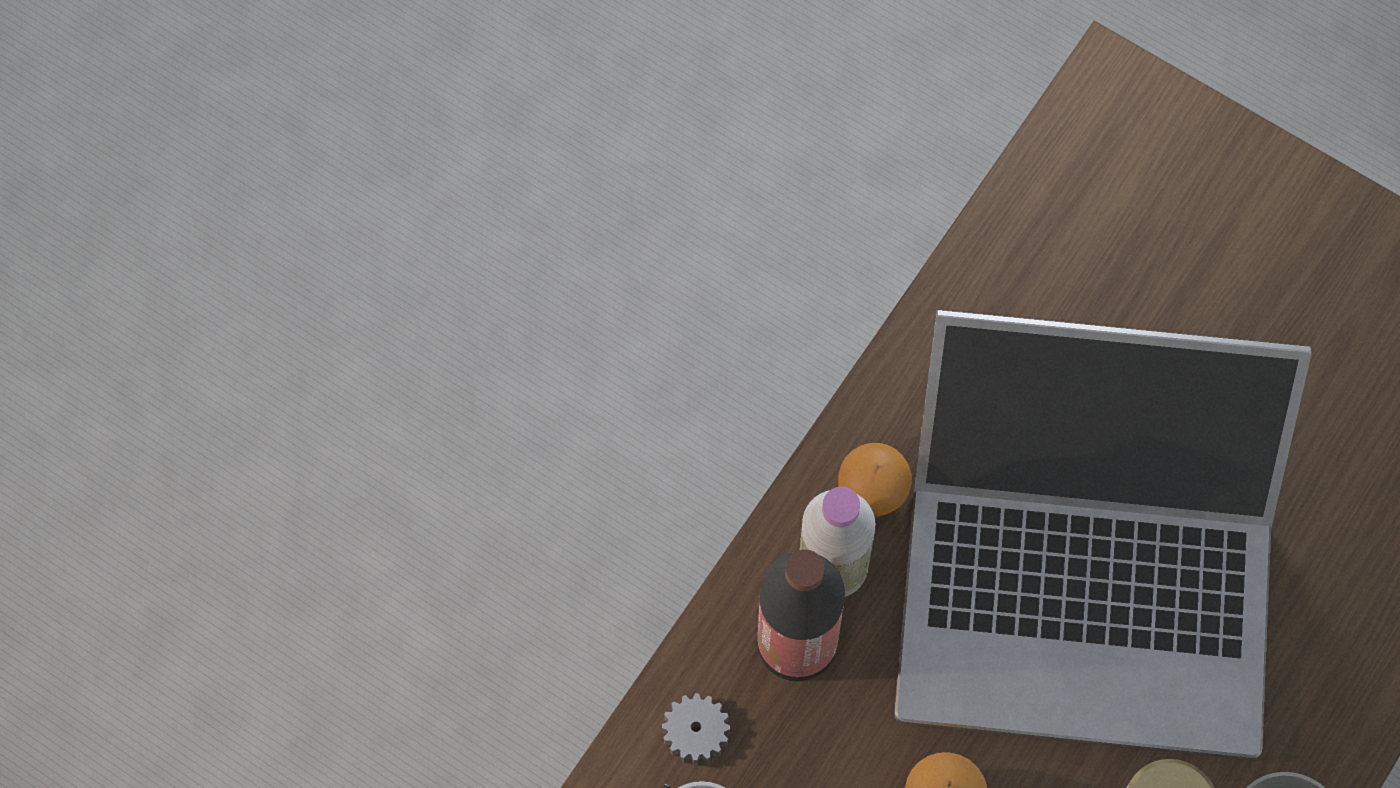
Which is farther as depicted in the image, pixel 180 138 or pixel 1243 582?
pixel 180 138

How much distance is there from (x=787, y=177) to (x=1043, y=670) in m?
1.017

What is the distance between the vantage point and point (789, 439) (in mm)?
3193

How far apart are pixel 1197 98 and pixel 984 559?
1.598 feet

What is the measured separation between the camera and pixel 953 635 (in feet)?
7.995

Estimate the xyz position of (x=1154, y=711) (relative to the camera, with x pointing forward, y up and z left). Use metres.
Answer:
(2.413, -0.264, -0.378)

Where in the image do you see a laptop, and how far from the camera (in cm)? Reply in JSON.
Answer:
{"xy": [1095, 534], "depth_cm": 246.7}

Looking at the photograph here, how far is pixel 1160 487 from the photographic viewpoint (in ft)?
8.052

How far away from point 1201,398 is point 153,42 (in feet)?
4.885

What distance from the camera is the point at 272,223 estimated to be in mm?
3286

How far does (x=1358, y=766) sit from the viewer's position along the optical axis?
7.902 ft

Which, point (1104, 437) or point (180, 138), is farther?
point (180, 138)

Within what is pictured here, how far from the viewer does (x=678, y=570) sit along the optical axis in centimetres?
314.1

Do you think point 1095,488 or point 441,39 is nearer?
point 1095,488

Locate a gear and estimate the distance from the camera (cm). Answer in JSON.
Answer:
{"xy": [692, 739], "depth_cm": 240.1}

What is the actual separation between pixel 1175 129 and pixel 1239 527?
0.382m

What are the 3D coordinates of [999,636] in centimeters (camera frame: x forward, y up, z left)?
(243.6, -20.4, -25.1)

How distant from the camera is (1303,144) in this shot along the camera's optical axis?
2.609 meters

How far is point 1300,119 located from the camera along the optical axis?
10.918 ft
